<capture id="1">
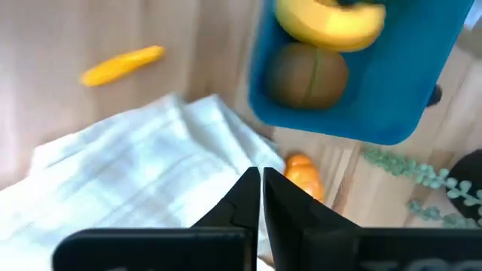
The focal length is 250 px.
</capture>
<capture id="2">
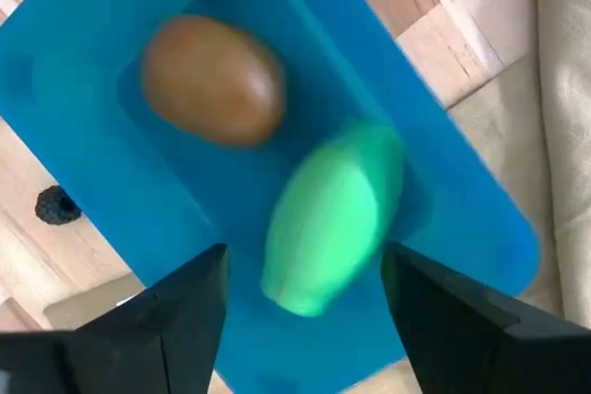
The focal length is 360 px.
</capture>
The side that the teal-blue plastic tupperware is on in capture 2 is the left.
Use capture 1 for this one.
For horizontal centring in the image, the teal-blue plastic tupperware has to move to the left.
